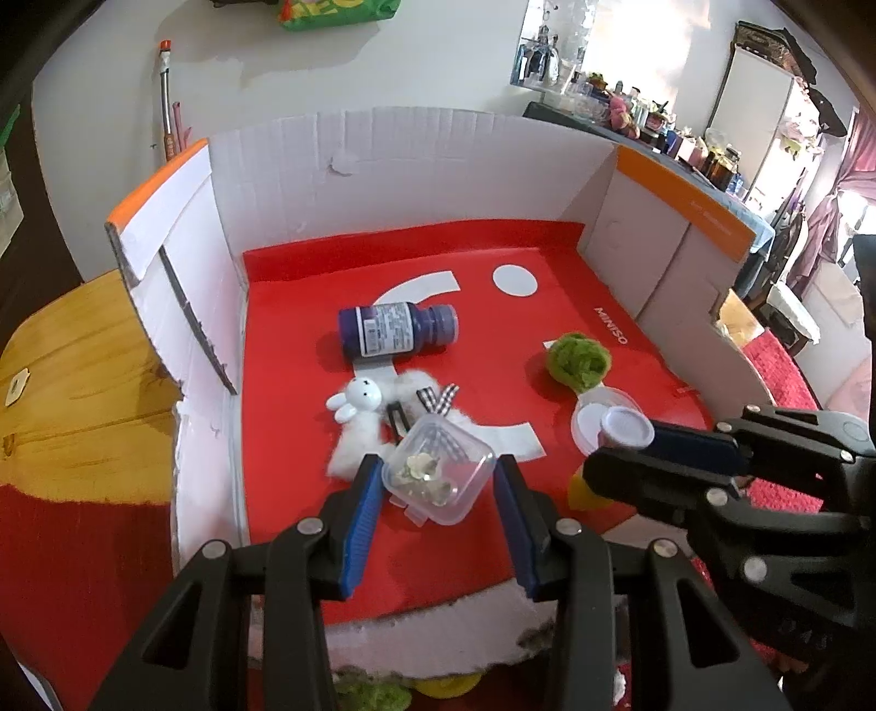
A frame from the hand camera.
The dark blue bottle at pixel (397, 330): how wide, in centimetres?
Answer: approx. 2.6 cm
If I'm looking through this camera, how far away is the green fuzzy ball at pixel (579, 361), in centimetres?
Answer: approx. 15.4 cm
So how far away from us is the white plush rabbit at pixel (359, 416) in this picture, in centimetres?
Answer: approx. 13.6 cm
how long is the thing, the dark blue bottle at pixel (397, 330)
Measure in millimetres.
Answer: approx. 58 mm
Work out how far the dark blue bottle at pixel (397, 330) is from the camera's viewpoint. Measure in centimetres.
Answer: approx. 15.3 cm
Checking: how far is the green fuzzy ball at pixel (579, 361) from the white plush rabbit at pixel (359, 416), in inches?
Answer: approx. 4.2 in
